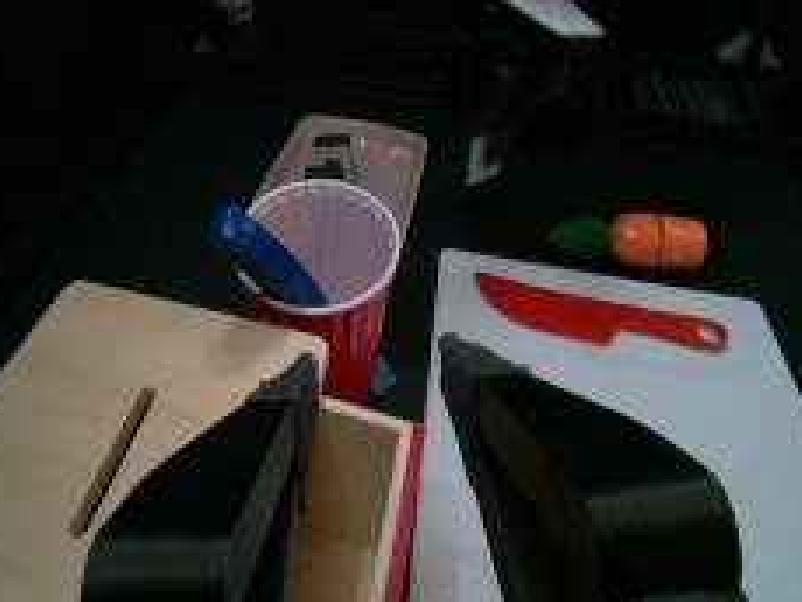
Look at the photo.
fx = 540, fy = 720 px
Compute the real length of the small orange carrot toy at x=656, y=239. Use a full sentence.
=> I make the small orange carrot toy at x=656, y=239 about 4.8 in.
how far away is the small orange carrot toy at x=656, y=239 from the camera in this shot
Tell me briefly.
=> About 17.5 in from the camera.
